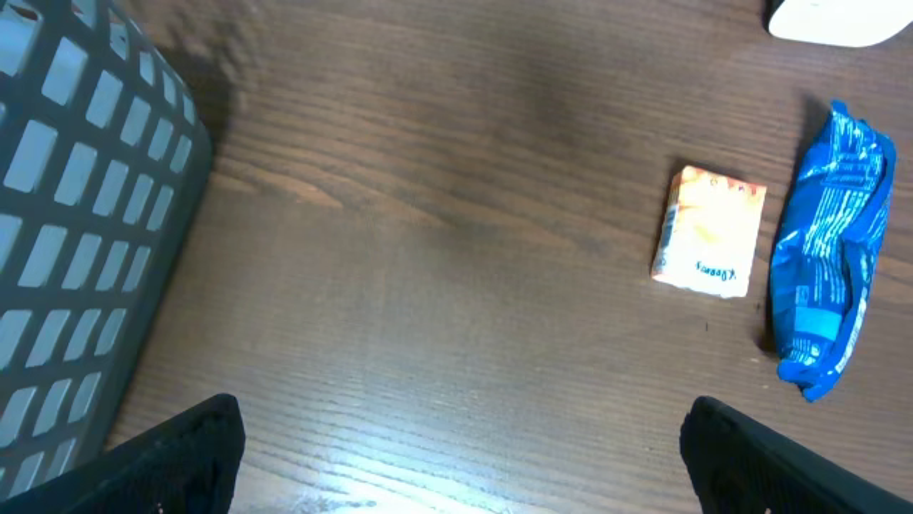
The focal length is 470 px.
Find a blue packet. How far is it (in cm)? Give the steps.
Location: (835, 216)
Endpoints: (795, 382), (858, 120)
Span in the image = sqrt((858 - 795)^2 + (382 - 120)^2) = 269 px
Actual span: about 17.5 cm
Distance from the camera = focal length * actual span / span in the image = 470 * 17.5 / 269 = 30.6 cm
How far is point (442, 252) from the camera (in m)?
0.321
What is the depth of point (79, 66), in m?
0.184
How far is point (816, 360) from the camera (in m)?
0.277
